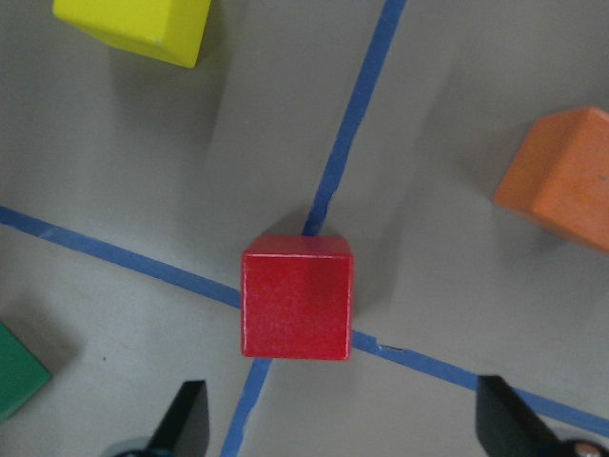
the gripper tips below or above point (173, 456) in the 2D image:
above
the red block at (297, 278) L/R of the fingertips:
left
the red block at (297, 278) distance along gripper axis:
3.4 centimetres
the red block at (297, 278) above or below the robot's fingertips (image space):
above
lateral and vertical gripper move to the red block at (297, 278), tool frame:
left by 1.6 centimetres / up by 3.4 centimetres
